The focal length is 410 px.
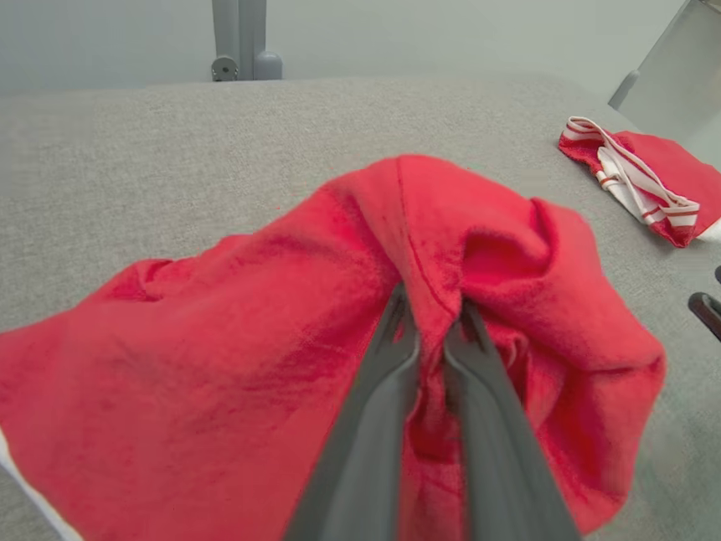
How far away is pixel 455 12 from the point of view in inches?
27.33

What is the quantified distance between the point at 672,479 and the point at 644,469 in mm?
23

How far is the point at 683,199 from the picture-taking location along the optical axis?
12.11 inches

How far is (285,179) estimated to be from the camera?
11.34 inches

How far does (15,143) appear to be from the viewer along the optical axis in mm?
274

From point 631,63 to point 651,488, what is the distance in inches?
44.95

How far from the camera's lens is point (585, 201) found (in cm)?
34.9

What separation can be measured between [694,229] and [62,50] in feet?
2.398

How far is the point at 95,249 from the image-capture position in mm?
232

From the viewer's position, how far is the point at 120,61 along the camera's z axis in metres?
0.565

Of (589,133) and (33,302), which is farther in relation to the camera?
(589,133)

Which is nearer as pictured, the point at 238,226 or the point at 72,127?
the point at 238,226

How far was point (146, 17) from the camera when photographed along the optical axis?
537 millimetres

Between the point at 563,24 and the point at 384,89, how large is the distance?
0.642 metres

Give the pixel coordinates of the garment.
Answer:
[212, 358]

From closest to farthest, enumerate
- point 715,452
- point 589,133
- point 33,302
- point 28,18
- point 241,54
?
point 33,302 → point 715,452 → point 589,133 → point 28,18 → point 241,54

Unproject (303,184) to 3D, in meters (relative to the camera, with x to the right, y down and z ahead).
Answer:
(-0.038, -0.060, 0.289)

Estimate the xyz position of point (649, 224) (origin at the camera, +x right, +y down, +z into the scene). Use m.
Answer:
(0.260, -0.042, 0.334)
